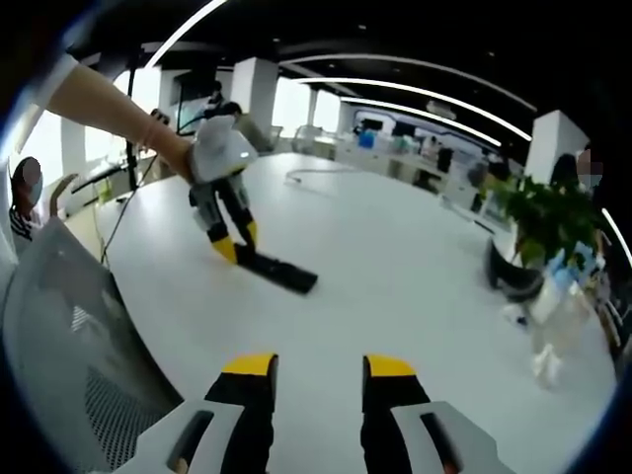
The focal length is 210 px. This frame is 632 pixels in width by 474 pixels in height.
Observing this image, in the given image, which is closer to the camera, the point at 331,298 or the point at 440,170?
the point at 331,298

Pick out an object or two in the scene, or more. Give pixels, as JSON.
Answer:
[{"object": "thin cable", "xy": [298, 180]}]

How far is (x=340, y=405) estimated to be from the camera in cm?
15.9

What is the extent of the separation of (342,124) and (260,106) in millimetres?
2594

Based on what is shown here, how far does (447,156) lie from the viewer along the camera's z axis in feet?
7.958

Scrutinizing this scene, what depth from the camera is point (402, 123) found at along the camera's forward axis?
399.3cm

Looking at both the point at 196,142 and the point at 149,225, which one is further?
the point at 149,225

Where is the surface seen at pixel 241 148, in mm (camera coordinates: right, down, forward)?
(-91, -127, 217)

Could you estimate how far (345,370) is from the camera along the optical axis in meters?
0.191

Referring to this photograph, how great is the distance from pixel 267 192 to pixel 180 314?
1.471 feet

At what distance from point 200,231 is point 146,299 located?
18.7cm

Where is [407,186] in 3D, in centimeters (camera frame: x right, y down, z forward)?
(45.0, -34.1, 94.1)

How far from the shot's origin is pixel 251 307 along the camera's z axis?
0.243 metres

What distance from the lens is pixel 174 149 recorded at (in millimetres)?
207

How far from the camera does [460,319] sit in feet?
0.854

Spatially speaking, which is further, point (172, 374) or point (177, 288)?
point (177, 288)

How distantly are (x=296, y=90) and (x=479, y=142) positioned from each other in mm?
4363

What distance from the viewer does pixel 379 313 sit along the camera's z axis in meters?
0.262
